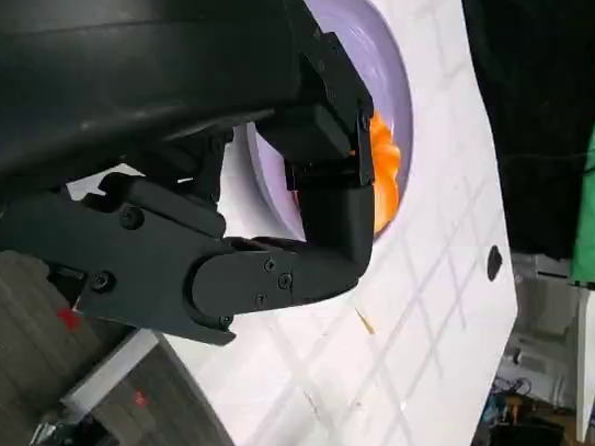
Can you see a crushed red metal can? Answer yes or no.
No.
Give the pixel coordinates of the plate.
385,58
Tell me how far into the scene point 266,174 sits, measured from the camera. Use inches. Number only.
10.9
